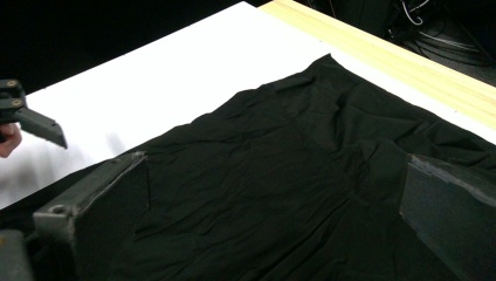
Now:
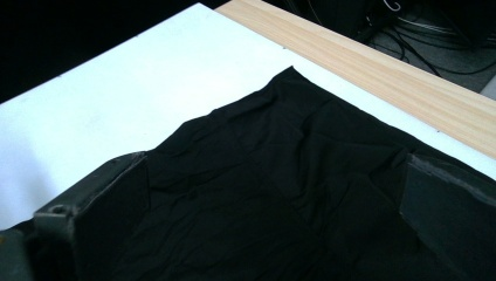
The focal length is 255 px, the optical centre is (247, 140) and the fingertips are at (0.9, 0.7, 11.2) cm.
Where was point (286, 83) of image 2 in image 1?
[324, 67]
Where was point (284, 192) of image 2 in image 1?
[324, 147]
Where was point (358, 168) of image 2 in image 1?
[385, 134]
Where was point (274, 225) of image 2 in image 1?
[315, 170]
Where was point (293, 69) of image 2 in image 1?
[330, 56]
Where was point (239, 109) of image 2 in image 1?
[284, 85]
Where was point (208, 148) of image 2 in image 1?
[259, 112]
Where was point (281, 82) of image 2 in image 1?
[320, 66]
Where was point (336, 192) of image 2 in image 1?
[366, 150]
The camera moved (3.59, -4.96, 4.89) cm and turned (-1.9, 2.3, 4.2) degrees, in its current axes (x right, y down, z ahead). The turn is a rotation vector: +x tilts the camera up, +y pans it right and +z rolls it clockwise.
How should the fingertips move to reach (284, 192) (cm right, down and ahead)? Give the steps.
In image 1: (324, 147)
Lens distortion: small
With the camera's turn undone = (324, 147) rotated by (1.9, -2.3, -4.2) degrees = (313, 133)
Disparity in y = 133 - 192 = -59 px
Pixels from centre = 133 - 140 = -7 px
Depth = (focal length × move down - pixels from centre × move ahead) / disparity = (255 × (-4.96) - (-7) × 4.89) / (-59) = (-1264.8 - (-34.23)) / (-59) = -1230.57 / (-59) = 20.9 cm
Right of the camera = (x - centre x) × depth / focal length = (284 - 247) × 20.9 / 255 = 3.0 cm
Down from the camera = (y - centre y) × depth / focal length = (192 - 140) × 20.9 / 255 = 4.3 cm
Offset = (right, down, depth) - fingertips = (3.0, 4.3, 20.9) - (0.9, 0.7, 11.2) = (2.1, 3.6, 9.7) cm
Between the fingers? no
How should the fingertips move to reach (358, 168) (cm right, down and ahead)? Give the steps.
In image 1: (385, 134)
Lens distortion: small
With the camera's turn undone = (385, 134) rotated by (1.9, -2.3, -4.2) degrees = (371, 116)
Disparity in y = 116 - 168 = -52 px
Pixels from centre = 116 - 140 = -24 px
Depth = (focal length × move down - pixels from centre × move ahead) / disparity = (255 × (-4.96) - (-24) × 4.89) / (-52) = (-1264.8 - (-117.36)) / (-52) = -1147.44 / (-52) = 22.1 cm
Right of the camera = (x - centre x) × depth / focal length = (358 - 247) × 22.1 / 255 = 9.6 cm
Down from the camera = (y - centre y) × depth / focal length = (168 - 140) × 22.1 / 255 = 2.4 cm
Offset = (right, down, depth) - fingertips = (9.6, 2.4, 22.1) - (0.9, 0.7, 11.2) = (8.7, 1.7, 10.9) cm
Between the fingers? no
